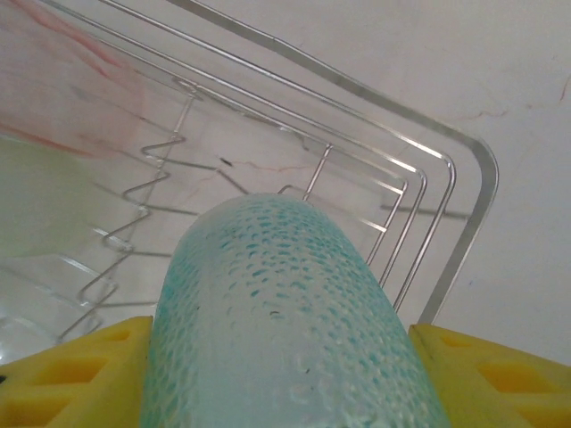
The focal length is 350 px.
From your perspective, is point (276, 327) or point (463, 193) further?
point (463, 193)

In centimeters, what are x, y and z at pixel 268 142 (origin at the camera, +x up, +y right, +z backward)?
(5.8, -1.2, -28.1)

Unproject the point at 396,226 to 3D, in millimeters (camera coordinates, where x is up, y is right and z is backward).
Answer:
(-10, 90, -280)

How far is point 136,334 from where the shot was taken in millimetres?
81

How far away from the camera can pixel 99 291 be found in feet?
0.942

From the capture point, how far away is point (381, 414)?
6.1cm

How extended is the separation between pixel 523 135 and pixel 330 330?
0.939 ft

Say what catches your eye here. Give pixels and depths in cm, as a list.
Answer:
- teal cup (285, 330): 7.0 cm

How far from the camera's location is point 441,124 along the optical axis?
27.8 centimetres

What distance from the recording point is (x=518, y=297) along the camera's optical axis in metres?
0.277

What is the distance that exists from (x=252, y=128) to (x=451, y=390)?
24.2cm

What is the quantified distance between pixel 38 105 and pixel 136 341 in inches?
6.68

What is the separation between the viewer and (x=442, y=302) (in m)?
0.279

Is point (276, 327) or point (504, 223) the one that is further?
point (504, 223)

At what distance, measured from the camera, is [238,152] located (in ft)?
0.926

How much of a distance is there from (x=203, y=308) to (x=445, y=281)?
25.2 centimetres

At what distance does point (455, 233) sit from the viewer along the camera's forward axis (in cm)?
27.8

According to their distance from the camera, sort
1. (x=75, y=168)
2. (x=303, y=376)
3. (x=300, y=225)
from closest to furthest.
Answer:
(x=303, y=376) < (x=300, y=225) < (x=75, y=168)
